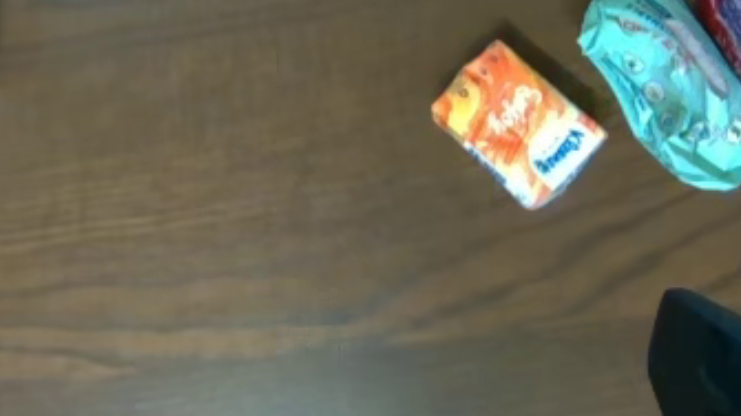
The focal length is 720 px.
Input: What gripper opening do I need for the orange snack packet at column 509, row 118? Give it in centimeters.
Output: 5.1 cm
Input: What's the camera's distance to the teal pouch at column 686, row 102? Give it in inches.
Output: 13.3 in
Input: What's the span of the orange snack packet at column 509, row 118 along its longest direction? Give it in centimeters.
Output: 7.5 cm
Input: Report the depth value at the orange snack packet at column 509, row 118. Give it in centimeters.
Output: 36.2 cm
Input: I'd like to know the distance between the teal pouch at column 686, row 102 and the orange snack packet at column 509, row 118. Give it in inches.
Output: 3.2 in
